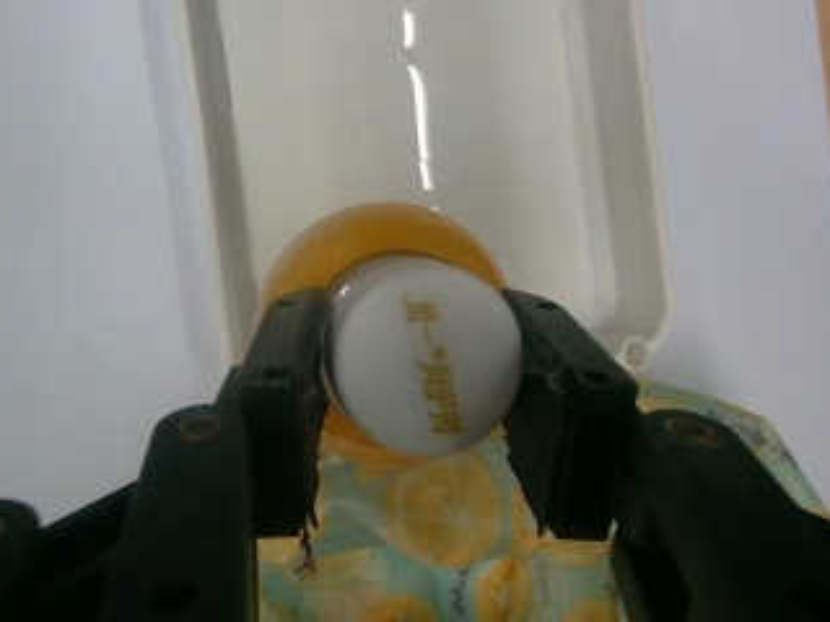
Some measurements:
> Determine whether the white cap at 426,356 is narrower than 0.018 m. Return a boolean.
false
> Which is nearest the camera out of the white cap at 426,356 and the cloth at 429,550? Tell me briefly.
The white cap is in front.
